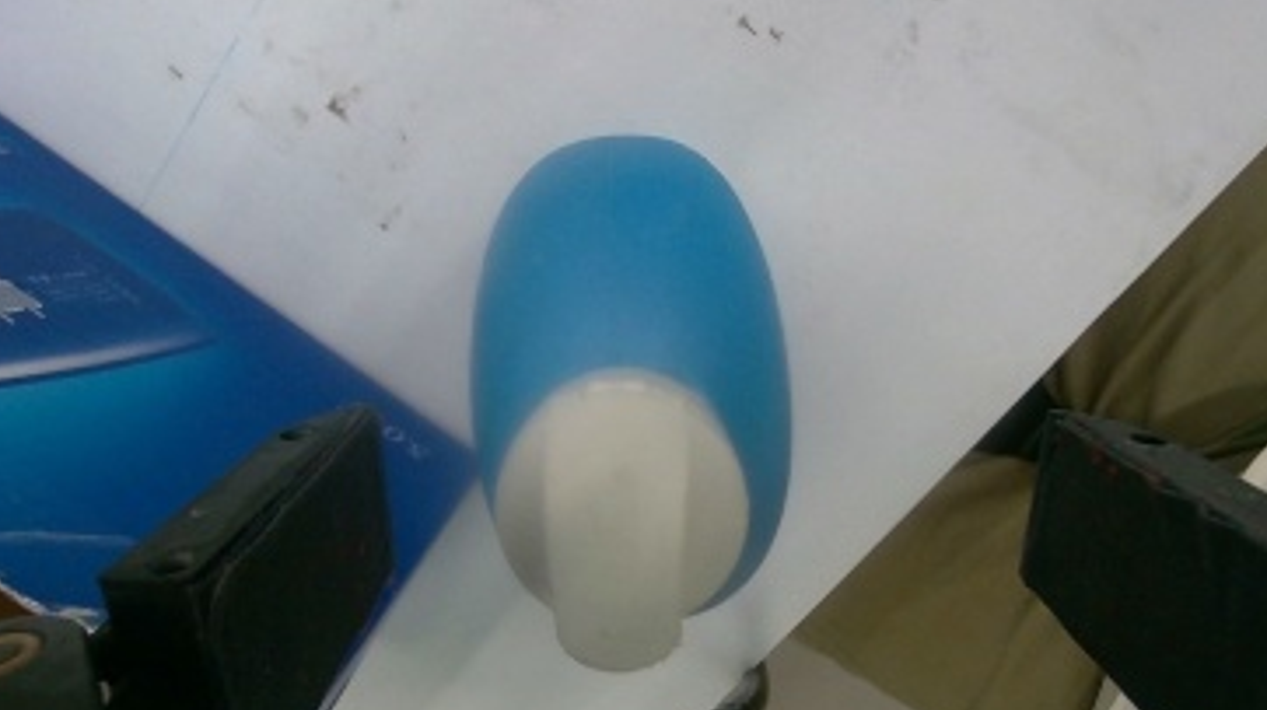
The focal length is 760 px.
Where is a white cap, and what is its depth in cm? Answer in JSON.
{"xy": [621, 494], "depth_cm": 8.5}
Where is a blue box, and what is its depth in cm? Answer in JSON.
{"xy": [96, 372], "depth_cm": 18.7}
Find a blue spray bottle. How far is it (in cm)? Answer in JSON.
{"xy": [628, 372], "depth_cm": 9.9}
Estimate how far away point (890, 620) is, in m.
0.404
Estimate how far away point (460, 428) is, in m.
0.283
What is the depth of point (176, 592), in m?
0.061
